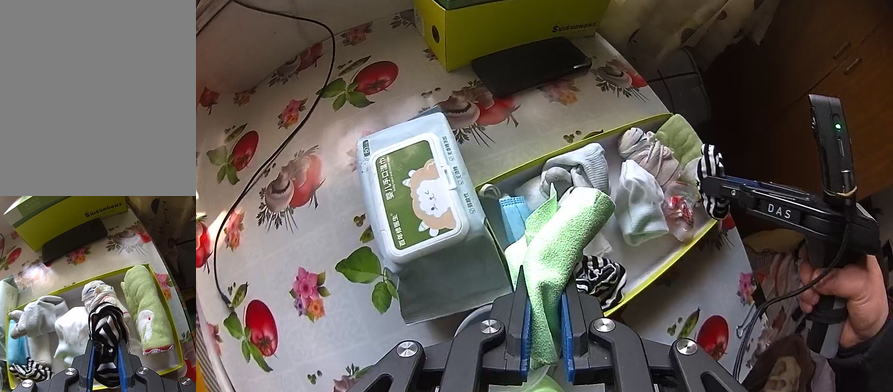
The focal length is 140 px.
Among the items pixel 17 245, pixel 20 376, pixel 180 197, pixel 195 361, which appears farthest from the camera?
pixel 17 245

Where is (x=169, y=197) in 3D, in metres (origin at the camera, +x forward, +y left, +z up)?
(0.258, -0.172, 0.245)

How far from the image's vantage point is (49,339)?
0.219 meters

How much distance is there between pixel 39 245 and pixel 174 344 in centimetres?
37.2

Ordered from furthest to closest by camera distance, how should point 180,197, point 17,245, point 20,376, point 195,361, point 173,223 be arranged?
point 17,245 → point 173,223 → point 180,197 → point 20,376 → point 195,361

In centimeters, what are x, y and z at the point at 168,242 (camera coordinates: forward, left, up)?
(34.1, -19.3, 14.9)

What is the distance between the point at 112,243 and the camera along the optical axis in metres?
0.281

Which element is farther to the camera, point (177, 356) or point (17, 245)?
point (17, 245)

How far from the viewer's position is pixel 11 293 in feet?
0.901

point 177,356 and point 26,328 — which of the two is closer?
point 177,356

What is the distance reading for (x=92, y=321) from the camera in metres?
0.112

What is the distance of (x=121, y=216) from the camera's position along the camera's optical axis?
317 millimetres

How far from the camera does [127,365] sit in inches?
3.12

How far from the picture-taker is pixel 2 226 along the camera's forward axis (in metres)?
0.413

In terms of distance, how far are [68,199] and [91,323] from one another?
0.932 feet

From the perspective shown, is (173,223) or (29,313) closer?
(29,313)

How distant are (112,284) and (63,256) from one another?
14.9 centimetres

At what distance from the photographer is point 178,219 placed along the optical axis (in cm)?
28.3

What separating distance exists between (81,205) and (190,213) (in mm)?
262

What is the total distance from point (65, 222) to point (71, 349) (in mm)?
289

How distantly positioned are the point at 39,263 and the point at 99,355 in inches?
11.59

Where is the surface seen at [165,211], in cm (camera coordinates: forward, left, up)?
(30.6, -17.9, 23.1)

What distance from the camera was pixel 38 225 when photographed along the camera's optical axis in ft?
0.960
